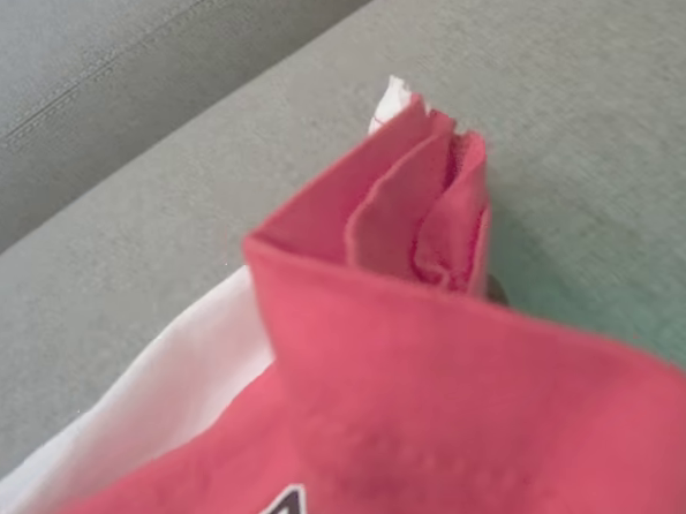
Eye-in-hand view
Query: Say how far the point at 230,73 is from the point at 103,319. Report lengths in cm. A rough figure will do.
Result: ~26 centimetres.
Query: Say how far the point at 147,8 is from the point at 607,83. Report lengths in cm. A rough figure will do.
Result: ~34 centimetres.
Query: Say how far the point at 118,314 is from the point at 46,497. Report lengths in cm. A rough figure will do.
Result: ~7 centimetres.
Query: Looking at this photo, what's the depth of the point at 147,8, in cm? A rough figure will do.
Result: ~41 centimetres.
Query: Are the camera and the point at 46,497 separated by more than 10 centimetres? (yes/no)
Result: Yes.
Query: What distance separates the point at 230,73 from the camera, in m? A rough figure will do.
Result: ~0.42 metres.
